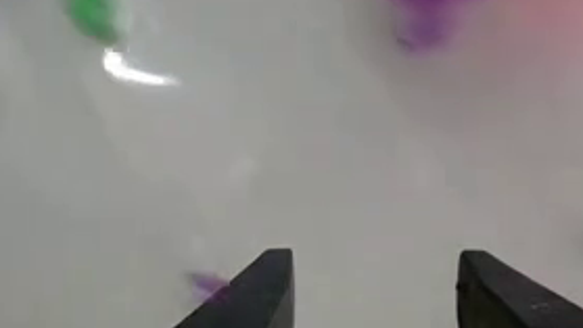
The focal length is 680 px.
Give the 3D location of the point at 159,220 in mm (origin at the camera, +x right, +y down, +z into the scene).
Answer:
(-53, 23, 281)

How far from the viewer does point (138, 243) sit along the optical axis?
0.919 ft

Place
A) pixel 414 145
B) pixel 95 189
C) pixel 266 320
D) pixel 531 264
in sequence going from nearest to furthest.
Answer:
pixel 266 320
pixel 531 264
pixel 414 145
pixel 95 189

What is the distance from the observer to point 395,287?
0.250 meters

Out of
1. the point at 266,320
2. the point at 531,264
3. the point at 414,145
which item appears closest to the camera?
the point at 266,320

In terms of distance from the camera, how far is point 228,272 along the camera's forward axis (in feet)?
0.877

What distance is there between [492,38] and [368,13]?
53mm

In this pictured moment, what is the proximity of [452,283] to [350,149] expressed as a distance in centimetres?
6.6

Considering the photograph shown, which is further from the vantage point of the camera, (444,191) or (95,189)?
(95,189)

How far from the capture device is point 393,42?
282 mm

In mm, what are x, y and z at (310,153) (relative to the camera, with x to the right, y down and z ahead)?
(8, -4, 275)

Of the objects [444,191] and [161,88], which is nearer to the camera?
[444,191]

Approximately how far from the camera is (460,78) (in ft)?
0.887

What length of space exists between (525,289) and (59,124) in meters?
0.258

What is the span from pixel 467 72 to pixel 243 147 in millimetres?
96

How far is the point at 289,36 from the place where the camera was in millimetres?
294

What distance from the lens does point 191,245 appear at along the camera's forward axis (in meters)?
0.275

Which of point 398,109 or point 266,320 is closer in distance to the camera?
point 266,320

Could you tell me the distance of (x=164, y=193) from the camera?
0.933 ft

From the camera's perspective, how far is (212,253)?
0.271 meters

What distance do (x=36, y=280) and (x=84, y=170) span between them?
5.0 centimetres

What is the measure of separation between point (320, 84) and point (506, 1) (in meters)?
0.084

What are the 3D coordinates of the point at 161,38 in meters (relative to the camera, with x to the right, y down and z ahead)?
(-0.057, -0.056, 0.309)
